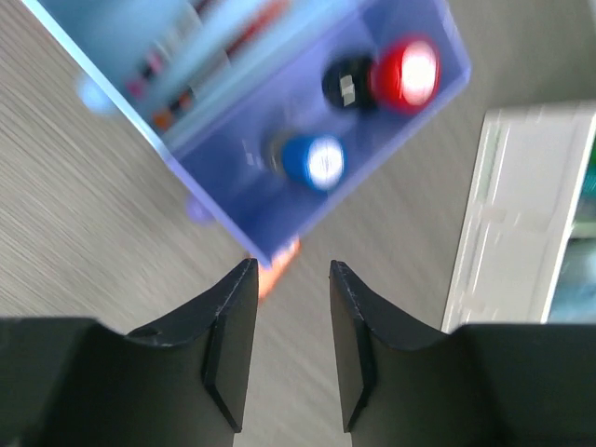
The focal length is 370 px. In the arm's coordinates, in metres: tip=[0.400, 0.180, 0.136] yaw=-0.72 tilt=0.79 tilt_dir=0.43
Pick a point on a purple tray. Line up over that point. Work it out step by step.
Purple tray: pixel (265, 209)
Going straight down, the gripper lands at: (254, 239)
Gap right in the picture ~ 0.018 m
Gap up in the picture ~ 0.012 m
Picture right, in the arm's axes = (cos(yaw), sin(yaw)) = (cos(-0.72), sin(-0.72)) = (0.752, -0.659)
Picture up, in the arm's axes = (-sin(yaw), cos(yaw)) = (0.659, 0.752)
Move = gap right * picture right + gap up * picture up = 0.018 * (0.752, -0.659) + 0.012 * (0.659, 0.752) = (0.021, -0.003) m
New position = tip + move = (0.400, 0.180) + (0.021, -0.003) = (0.421, 0.177) m
Length of the move = sqrt(0.021**2 + (-0.003)**2) = 0.021 m
Lined up already (within 0.02 m)? 0.021 >= 0.02, so no
